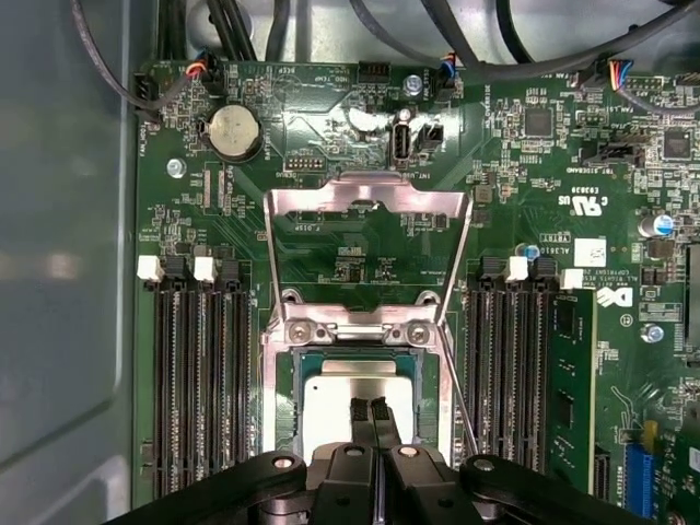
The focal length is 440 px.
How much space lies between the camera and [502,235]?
0.179m

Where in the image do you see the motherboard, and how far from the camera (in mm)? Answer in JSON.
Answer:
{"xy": [546, 165], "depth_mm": 179}

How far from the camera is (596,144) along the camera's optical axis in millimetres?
179

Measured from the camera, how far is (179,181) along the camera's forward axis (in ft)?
0.579

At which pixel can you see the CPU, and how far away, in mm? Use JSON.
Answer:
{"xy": [334, 393], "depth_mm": 169}

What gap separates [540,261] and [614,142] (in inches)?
2.26

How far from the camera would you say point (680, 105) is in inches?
7.08

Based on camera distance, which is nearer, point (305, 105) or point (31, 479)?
point (31, 479)

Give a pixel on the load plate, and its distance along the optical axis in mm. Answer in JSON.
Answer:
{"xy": [365, 195], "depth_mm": 126}

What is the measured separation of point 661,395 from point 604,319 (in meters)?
0.040

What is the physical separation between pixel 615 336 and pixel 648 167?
72 mm

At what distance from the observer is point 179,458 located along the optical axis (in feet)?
0.574

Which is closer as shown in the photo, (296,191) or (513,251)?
(296,191)

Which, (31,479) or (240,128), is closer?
(31,479)

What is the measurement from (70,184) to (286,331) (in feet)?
0.295

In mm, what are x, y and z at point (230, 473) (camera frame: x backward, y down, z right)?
(-98, 46, -27)

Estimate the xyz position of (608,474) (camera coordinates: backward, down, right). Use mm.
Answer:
(-170, 81, 104)

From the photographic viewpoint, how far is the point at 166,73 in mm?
176

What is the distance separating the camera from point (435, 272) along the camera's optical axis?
178 mm

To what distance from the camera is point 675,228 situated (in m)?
0.180
